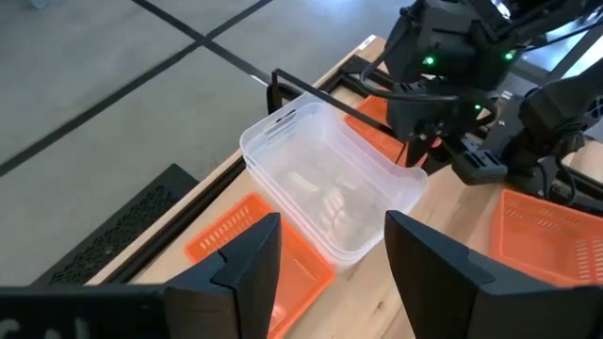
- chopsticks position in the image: Not in the image
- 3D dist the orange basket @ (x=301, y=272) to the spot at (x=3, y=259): 1579 millimeters
